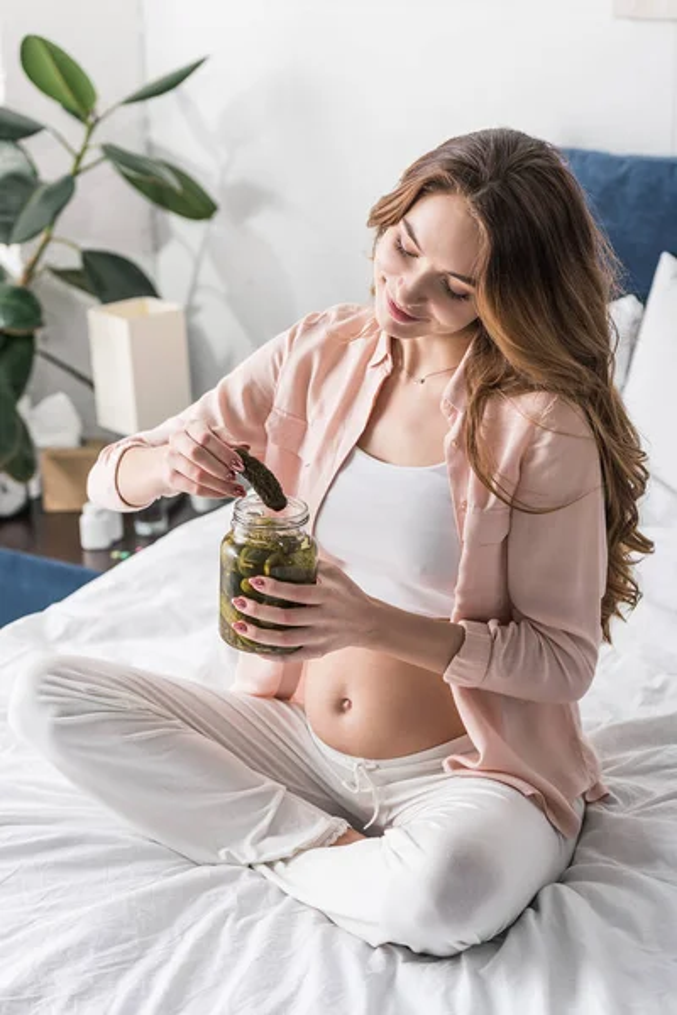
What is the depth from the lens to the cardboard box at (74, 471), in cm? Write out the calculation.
Edges: (71, 447), (71, 513)
Real size parallel to the image plane: about 13.7 cm
Size in the image = 513 - 447 = 66 px
Focal length: about 1400 px
Distance = focal length * real size / size in the image = 1400 * 13.7 / 66 = 290.6 cm
